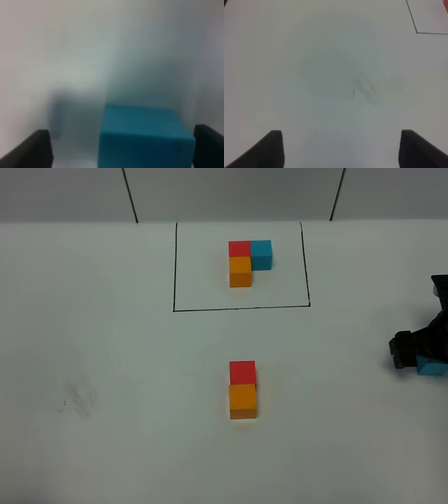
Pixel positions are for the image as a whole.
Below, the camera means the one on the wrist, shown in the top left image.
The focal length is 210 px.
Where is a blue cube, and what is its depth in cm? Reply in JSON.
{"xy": [147, 136], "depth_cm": 8.2}
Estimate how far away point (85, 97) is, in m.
0.12
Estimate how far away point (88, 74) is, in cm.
12.2
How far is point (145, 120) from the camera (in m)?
0.10
